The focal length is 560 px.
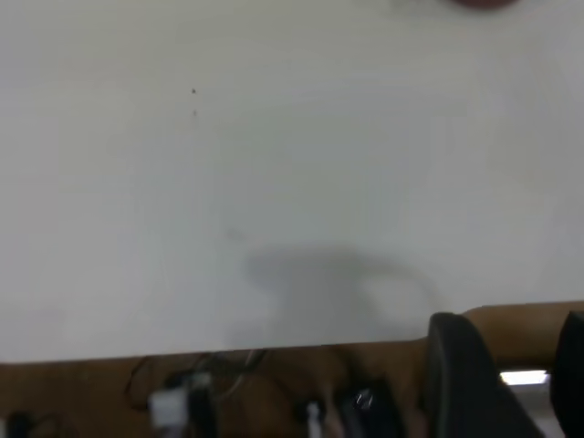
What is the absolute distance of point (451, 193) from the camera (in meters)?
0.471

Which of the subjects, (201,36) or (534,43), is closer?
(534,43)

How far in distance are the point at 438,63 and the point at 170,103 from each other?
0.237 meters

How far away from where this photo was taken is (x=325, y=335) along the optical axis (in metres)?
0.478

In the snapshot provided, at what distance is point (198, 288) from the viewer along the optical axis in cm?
49.2

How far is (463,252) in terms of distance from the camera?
46.8cm

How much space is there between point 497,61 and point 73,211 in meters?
0.392

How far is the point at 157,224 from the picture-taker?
19.62 inches

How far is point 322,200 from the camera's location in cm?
48.3

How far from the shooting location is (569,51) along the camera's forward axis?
467 mm

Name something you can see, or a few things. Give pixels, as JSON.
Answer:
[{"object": "cup", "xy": [483, 3]}]

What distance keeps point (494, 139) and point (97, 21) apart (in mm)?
368

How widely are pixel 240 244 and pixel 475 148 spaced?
21.6 cm

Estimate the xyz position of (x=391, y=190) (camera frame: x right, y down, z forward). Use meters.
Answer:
(0.079, -0.030, 0.477)

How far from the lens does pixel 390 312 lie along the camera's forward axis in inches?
18.60

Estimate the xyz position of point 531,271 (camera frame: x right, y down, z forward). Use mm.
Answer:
(191, 38, 461)

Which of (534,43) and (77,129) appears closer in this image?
(534,43)
